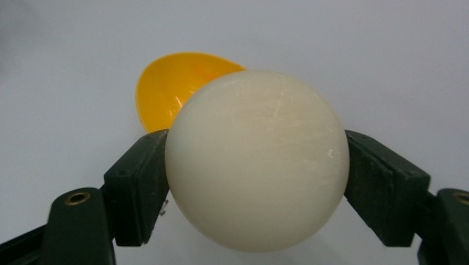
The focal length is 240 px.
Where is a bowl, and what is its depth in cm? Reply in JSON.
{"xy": [177, 87], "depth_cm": 17.5}
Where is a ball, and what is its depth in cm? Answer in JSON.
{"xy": [257, 160], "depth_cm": 7.7}
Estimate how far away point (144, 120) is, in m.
0.148
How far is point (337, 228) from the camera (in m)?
0.160
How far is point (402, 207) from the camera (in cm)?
6.6
